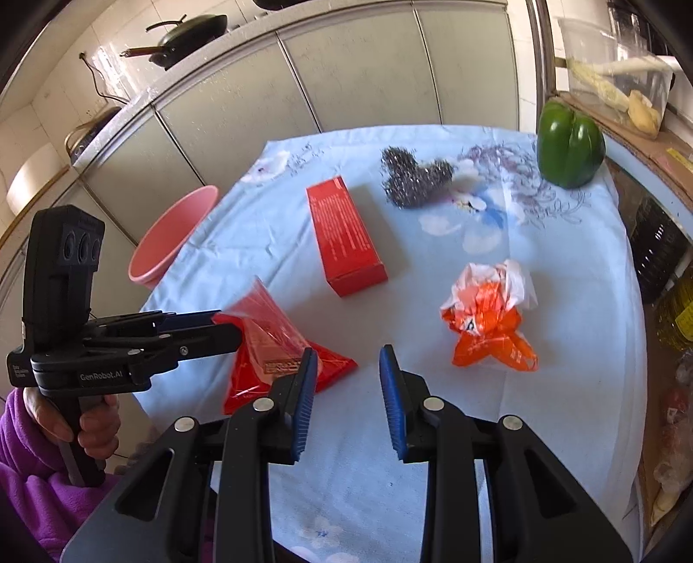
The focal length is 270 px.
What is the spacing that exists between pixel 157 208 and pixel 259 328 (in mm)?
848

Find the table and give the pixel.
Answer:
(585, 303)

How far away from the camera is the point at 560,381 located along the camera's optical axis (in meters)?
0.11

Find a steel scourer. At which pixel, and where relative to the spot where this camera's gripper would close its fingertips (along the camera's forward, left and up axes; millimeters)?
[414, 178], offset (90, -59, 133)

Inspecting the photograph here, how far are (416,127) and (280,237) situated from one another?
23.0 cm

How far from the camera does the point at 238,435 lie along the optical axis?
61 millimetres

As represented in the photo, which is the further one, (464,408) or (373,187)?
(373,187)

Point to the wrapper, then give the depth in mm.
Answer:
[277, 342], 153 mm

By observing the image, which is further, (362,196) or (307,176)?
(307,176)

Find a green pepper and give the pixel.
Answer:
(570, 147)

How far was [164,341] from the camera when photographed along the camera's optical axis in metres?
0.12

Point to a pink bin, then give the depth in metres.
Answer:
(173, 238), 0.470 metres

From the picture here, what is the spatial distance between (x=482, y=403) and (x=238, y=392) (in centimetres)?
15.2

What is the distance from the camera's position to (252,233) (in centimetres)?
29.3

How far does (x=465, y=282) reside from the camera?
0.14 metres

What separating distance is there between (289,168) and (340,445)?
0.36 m

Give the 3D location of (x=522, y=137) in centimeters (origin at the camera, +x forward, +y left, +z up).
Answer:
(23.8, -21.6, 18.4)

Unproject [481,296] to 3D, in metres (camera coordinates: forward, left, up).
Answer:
(0.127, -0.070, -0.005)

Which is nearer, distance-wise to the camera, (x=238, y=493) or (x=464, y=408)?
(x=238, y=493)

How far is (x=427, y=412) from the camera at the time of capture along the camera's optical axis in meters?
0.07

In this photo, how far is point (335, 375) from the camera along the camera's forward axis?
0.525 feet

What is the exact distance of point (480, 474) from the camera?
10.3 cm

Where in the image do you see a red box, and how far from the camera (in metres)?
(347, 238), 0.203 metres
